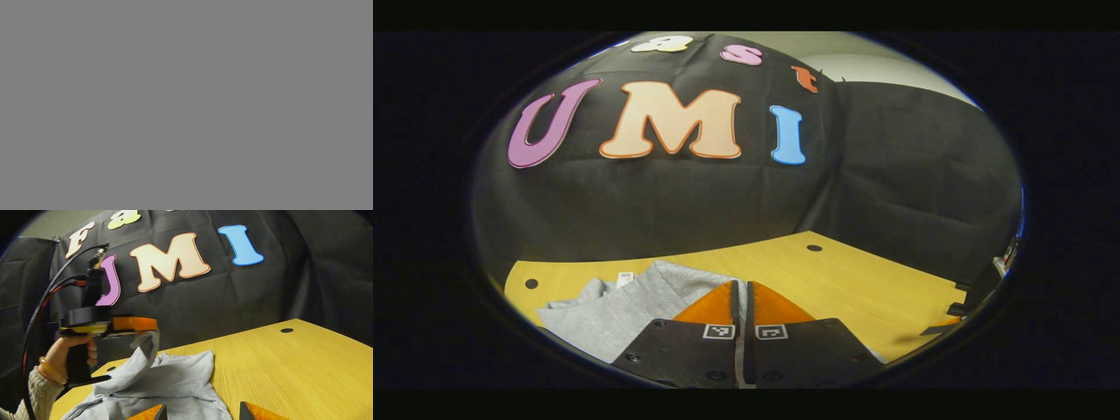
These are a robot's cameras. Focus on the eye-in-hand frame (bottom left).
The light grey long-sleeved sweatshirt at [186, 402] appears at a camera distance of 0.263 m.
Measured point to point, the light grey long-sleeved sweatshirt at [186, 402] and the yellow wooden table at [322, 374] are 0.308 m apart.
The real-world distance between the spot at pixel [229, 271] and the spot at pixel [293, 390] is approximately 0.636 m.
